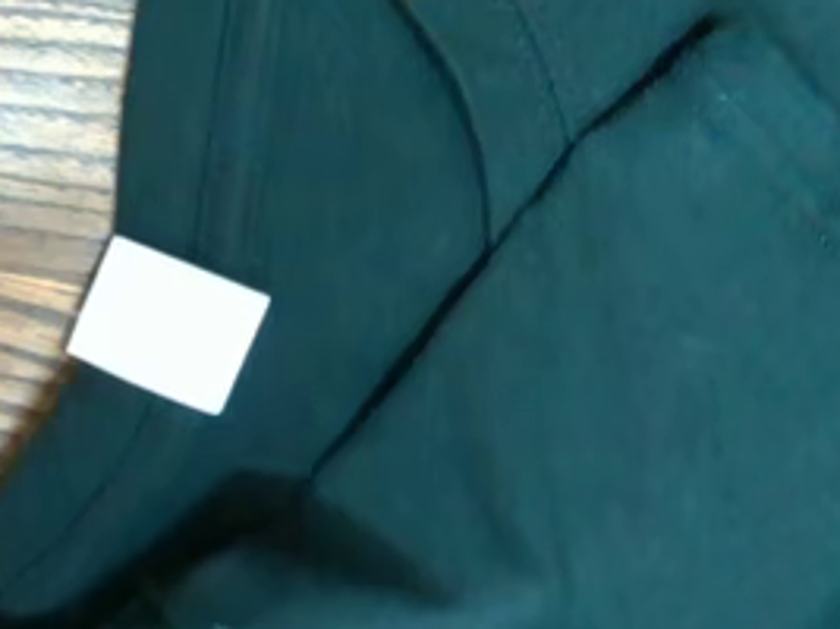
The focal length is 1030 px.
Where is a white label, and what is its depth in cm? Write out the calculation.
Position in the image: (168, 322)
Edges: (89, 295), (244, 357)
Size in pixels = √((244 − 89)² + (357 − 295)²) = 167 px
Physical size ≈ 3.4 cm
Distance from the camera = focal length × physical size / size in pixels = 1030 × 3.4 / 167 = 21.0 cm
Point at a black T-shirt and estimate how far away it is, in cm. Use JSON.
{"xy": [747, 473], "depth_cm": 23.5}
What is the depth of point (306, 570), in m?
0.227
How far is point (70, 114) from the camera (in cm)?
20.3
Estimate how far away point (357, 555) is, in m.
0.229
